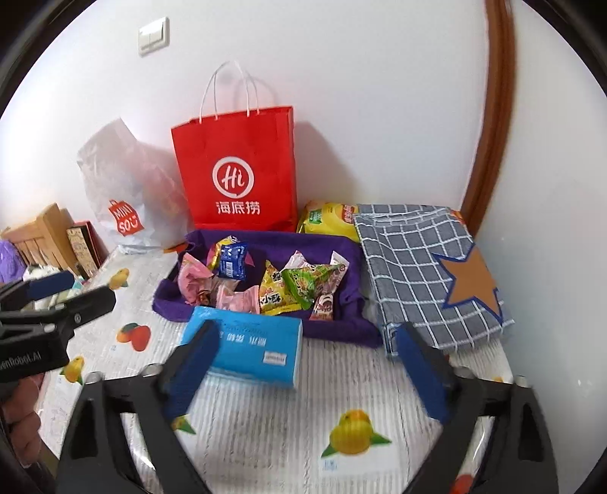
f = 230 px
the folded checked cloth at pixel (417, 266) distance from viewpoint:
40.8 cm
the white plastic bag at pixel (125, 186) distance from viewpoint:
34.3 cm
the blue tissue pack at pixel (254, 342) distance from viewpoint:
26.1 cm
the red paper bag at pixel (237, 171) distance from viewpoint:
39.3 cm
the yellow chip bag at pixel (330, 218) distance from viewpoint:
49.1 cm
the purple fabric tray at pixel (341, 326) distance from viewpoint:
31.0 cm
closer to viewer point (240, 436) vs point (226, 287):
point (240, 436)
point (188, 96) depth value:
37.8 cm
